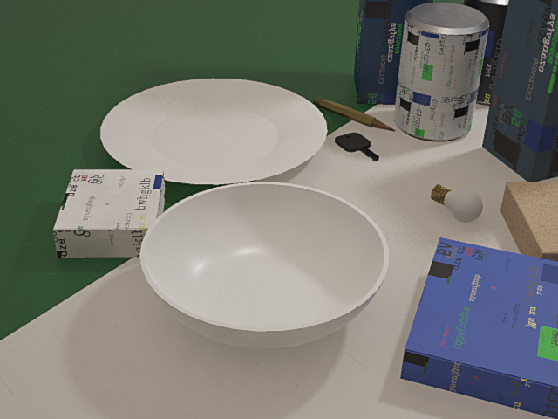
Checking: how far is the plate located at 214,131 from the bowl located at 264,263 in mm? 206 mm
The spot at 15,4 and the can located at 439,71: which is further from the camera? The spot at 15,4
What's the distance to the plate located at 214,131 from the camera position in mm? 734 mm
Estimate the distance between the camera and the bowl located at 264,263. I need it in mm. 568 mm
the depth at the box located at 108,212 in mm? 580 mm
